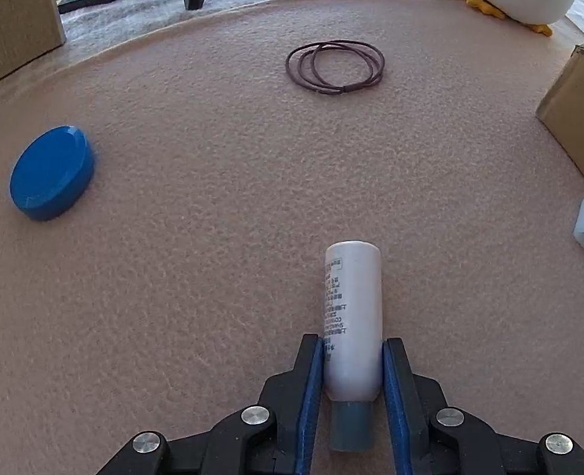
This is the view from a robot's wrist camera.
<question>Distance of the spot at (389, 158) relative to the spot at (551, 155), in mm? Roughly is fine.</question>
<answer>~110 mm.</answer>
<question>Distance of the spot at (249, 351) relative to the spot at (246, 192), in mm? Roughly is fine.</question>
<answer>~67 mm.</answer>
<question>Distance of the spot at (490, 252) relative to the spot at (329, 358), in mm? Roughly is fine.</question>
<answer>~90 mm.</answer>
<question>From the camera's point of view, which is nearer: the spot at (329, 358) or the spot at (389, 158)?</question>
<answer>The spot at (329, 358).</answer>
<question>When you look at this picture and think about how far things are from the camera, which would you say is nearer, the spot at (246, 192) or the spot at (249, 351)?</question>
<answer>The spot at (249, 351).</answer>
